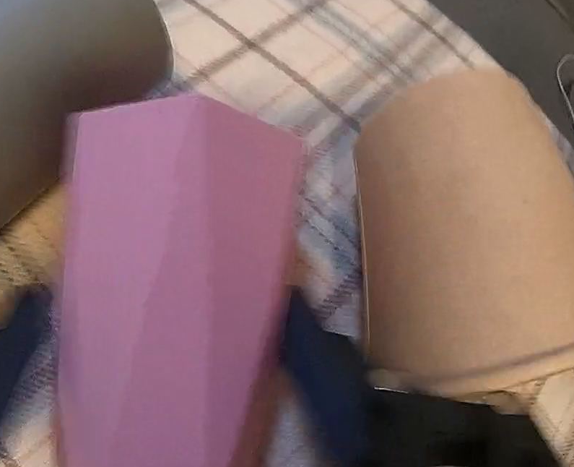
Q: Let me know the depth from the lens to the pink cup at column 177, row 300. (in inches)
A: 3.5
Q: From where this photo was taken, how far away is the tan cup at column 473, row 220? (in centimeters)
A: 10.5
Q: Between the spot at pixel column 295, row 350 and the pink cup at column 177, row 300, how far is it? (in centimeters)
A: 3.0
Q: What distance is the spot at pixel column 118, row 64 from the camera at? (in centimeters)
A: 11.2
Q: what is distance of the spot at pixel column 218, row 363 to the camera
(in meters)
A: 0.091
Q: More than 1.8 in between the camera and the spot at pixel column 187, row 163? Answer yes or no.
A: Yes
